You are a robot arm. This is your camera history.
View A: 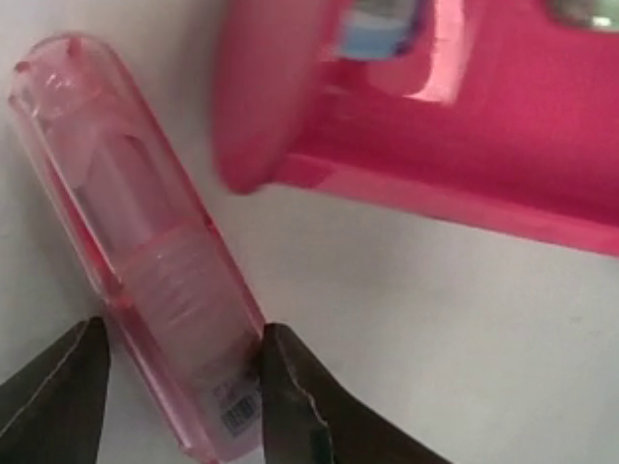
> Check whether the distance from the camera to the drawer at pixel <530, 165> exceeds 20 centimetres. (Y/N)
N
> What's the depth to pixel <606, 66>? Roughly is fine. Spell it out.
Seventeen centimetres
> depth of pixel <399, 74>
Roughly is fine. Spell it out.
Fifteen centimetres
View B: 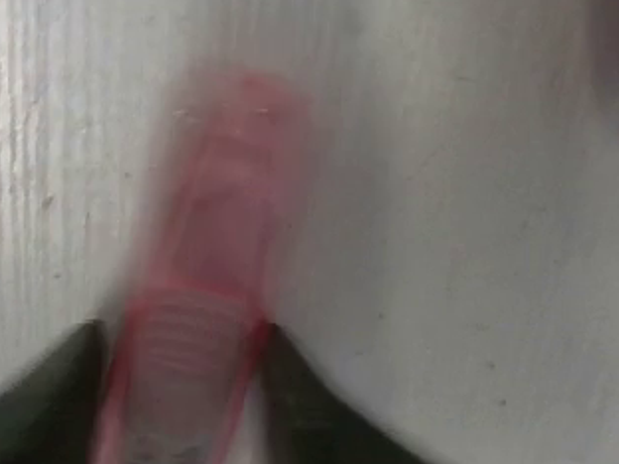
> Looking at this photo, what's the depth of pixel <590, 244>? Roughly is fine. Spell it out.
Fourteen centimetres
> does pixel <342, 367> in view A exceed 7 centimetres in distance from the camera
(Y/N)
Y
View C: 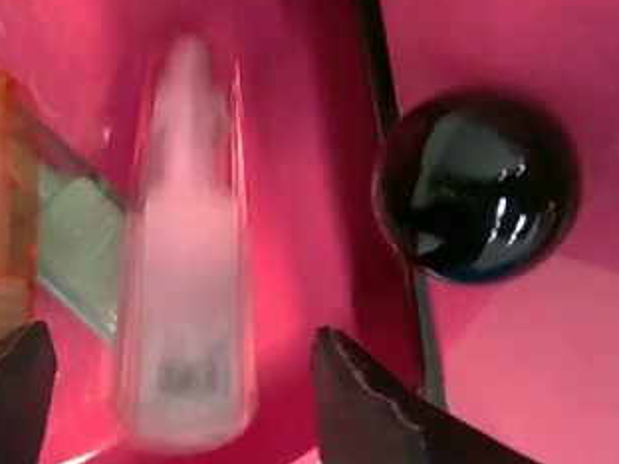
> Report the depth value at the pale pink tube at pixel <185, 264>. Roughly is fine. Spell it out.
Fourteen centimetres
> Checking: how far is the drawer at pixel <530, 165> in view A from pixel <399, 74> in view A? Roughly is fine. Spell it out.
Four centimetres
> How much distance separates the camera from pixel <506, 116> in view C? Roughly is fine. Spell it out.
Twelve centimetres
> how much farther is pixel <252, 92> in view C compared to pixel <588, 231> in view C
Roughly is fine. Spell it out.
Seven centimetres
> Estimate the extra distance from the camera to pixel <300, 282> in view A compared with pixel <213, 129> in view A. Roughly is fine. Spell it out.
Two centimetres
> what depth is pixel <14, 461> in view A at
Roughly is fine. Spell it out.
Eight centimetres
